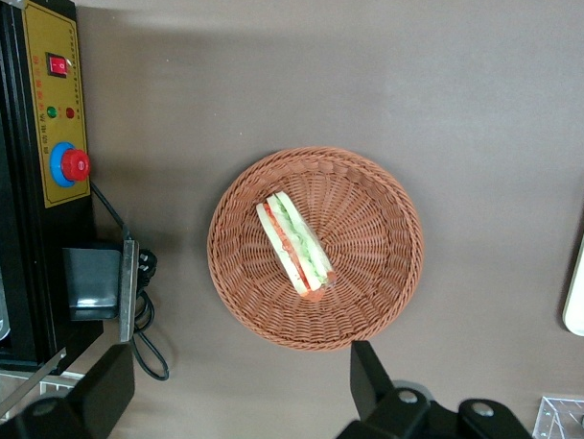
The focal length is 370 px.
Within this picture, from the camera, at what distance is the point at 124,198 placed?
0.560 meters

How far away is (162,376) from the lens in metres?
0.632

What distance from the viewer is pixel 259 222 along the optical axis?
54.0 cm

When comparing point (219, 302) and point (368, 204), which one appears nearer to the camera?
point (368, 204)

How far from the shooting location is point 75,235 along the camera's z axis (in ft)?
1.714

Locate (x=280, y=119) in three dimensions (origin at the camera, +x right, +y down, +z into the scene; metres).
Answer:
(-0.016, -0.139, 0.520)

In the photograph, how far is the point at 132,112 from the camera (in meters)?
0.529

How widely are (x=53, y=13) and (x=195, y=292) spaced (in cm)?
41.1

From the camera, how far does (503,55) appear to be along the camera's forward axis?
19.08 inches

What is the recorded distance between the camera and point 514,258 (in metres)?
0.549

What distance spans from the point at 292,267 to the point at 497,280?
0.327 m

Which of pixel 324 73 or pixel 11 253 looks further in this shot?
pixel 324 73

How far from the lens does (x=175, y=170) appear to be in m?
0.545

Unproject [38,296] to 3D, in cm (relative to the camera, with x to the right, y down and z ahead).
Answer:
(-31.4, 9.5, 45.8)

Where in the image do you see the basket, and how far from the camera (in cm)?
(376,276), 55.3 cm

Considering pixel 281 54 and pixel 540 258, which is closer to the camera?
pixel 281 54

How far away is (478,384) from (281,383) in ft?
1.059

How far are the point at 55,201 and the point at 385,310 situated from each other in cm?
46.3
